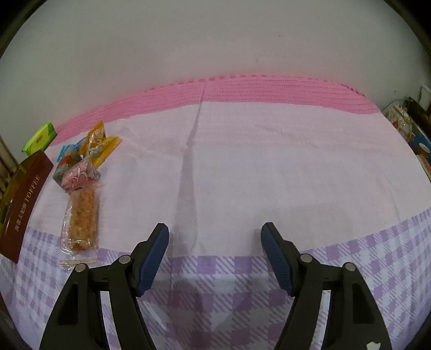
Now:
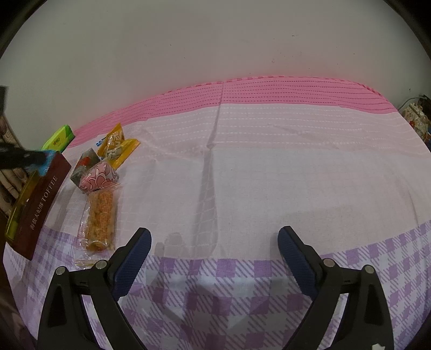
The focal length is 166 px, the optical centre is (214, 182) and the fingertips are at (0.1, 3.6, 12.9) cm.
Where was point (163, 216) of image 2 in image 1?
[144, 215]
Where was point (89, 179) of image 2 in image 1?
[71, 177]
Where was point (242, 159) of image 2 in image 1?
[221, 157]
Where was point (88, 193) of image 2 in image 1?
[70, 193]
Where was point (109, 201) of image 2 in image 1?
[91, 200]
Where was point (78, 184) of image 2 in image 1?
[60, 183]
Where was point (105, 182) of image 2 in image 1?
[86, 180]
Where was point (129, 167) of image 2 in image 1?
[110, 166]
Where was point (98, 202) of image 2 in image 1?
[80, 201]
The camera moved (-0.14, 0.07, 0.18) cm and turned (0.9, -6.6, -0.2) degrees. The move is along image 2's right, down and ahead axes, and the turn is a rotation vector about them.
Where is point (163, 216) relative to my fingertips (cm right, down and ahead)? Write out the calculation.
In image 1: (144, 215)
Lens distortion: small
Corrected for the turn = (144, 215) rotated by (-0.9, 6.6, 0.2) degrees = (165, 216)
Parallax in x = 165 − 163 = 2 px, too small to triangulate
Depth by eye ≈ 14.3 cm
Right of the camera ≈ -4.6 cm
Down from the camera ≈ 3.1 cm
From the fingertips = (right, down, depth) − fingertips = (-4.6, 3.1, 14.3) − (0.1, 3.6, 12.9) = (-4.7, -0.5, 1.4) cm
Is that point where the fingertips would close? maybe
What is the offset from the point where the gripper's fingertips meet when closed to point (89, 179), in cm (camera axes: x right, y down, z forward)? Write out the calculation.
In image 1: (71, 177)
Lens distortion: too large to triangulate
Depth by eye ≈ 16.1 cm
Right of the camera ≈ -15.4 cm
Down from the camera ≈ -0.4 cm
From the fingertips = (right, down, depth) − fingertips = (-15.4, -0.4, 16.1) − (0.1, 3.6, 12.9) = (-15.5, -4.0, 3.2) cm
Is that point where the fingertips would close? no
